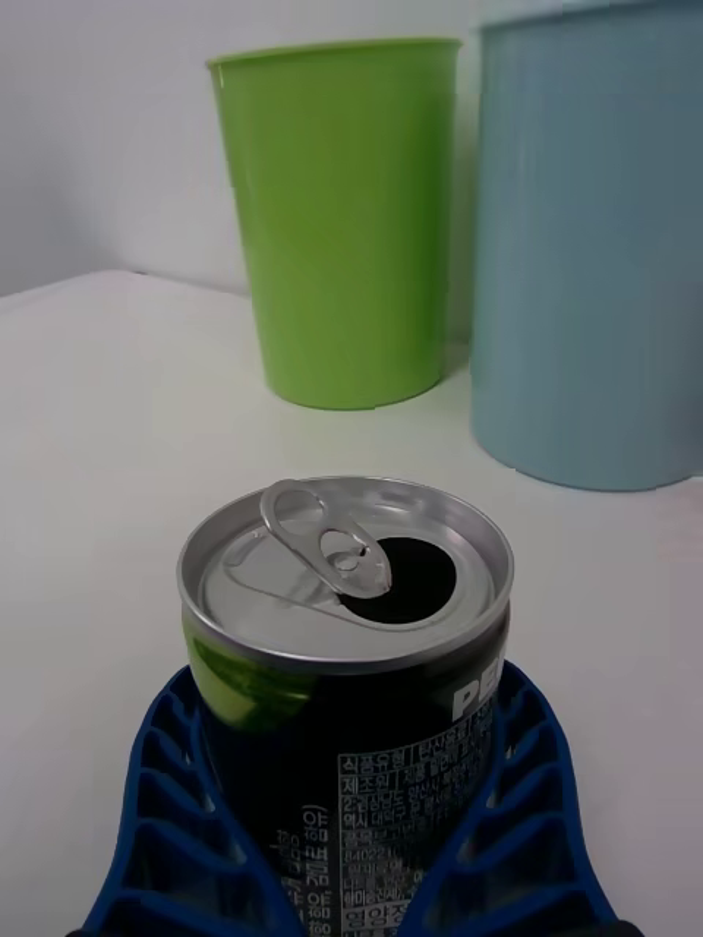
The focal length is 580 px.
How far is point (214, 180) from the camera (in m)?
0.63
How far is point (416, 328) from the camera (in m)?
0.42
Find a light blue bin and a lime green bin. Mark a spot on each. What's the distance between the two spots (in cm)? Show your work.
Light blue bin: at (589, 324), depth ~ 28.1 cm
Lime green bin: at (340, 183), depth ~ 34.4 cm
Gap in the image plane ~ 15.9 cm
Depth gap = 34.4 - 28.1 = 6.3 cm
Straight-line distance = sqrt(gap in the image plane**2 + depth gap**2) = sqrt(15.9**2 + 6.3**2) = 17.1 cm
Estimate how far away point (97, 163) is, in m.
0.74
